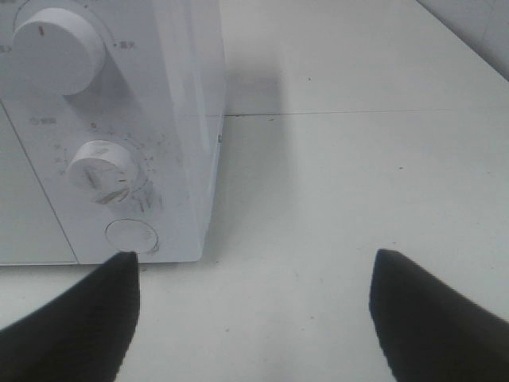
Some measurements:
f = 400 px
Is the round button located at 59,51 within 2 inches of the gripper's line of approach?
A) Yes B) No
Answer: B
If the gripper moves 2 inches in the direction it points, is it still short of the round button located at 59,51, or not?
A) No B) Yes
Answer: B
